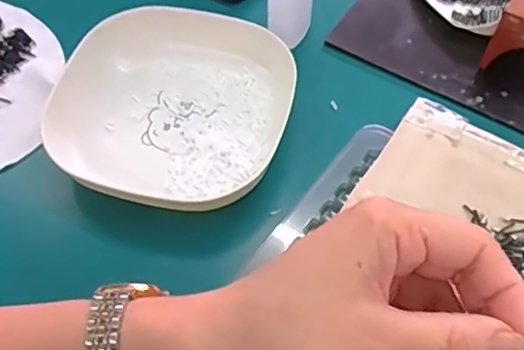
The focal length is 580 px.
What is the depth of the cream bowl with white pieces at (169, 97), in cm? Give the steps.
Opposite edges: (44, 108), (292, 108)
Real size ≈ 15.4 cm
Apparent size = 292 − 44 = 248 px
Distance = focal length × real size ÷ apparent size = 580 × 15.4 ÷ 248 = 36.0 cm
